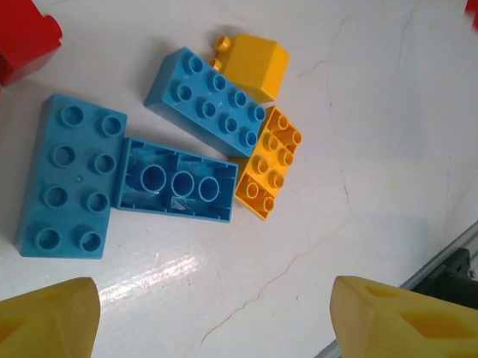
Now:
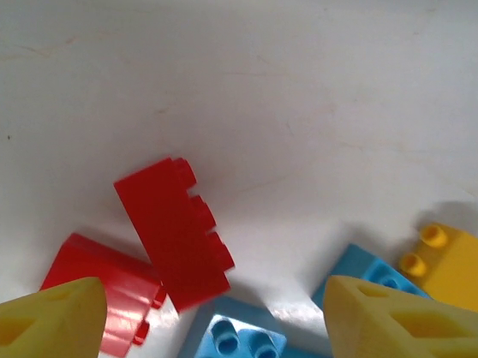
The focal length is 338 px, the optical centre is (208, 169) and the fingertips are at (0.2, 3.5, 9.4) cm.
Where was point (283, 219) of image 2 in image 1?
[103, 33]
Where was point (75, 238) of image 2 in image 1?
out of view
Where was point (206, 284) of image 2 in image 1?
[36, 41]
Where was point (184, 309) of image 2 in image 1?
[20, 66]
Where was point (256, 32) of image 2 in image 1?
out of view
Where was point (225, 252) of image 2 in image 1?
[51, 21]
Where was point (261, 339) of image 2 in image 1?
[105, 113]
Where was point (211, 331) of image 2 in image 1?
[54, 111]
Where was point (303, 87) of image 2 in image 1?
out of view
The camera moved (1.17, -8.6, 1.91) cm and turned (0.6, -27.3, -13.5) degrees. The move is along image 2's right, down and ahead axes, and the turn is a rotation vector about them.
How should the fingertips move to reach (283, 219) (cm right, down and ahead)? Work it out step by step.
Match in image 1: (103, 33)
Lens distortion: small
With the camera's turn undone = (103, 33) rotated by (-0.6, 27.3, 13.5) degrees = (300, 37)
Parallax in y = 37 - 219 = -182 px
Pixels from centre = 37 - 169 = -132 px
Depth = (focal length * move down - pixels from centre * move ahead) / parallax = (338 * (-8.6) - (-132) * 1.91) / (-182) = (-2906.8 - (-252.12)) / (-182) = -2654.68 / (-182) = 14.6 cm
Right of the camera = (x - centre x) * depth / focal length = (283 - 208) * 14.6 / 338 = 3.2 cm
Down from the camera = (y - centre y) * depth / focal length = (219 - 169) * 14.6 / 338 = 2.2 cm
From the fingertips = (right, down, depth) - fingertips = (3.2, 2.2, 14.6) - (0.2, 3.5, 9.4) = (3.0, -1.3, 5.2) cm
Would closing now pinch that exact spot? no
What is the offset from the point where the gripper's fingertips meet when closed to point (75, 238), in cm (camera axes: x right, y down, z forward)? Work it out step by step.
Match in image 1: out of view, so can't triangulate
Depth by eye ≈ 12.5 cm
Right of the camera = (x - centre x) * depth / focal length = (75 - 208) * 12.5 / 338 = -4.9 cm
Down from the camera = (y - centre y) * depth / focal length = (238 - 169) * 12.5 / 338 = 2.6 cm
From the fingertips = (right, down, depth) - fingertips = (-4.9, 2.6, 12.5) - (0.2, 3.5, 9.4) = (-5.1, -0.9, 3.1) cm
Would closing now pinch that exact spot? no
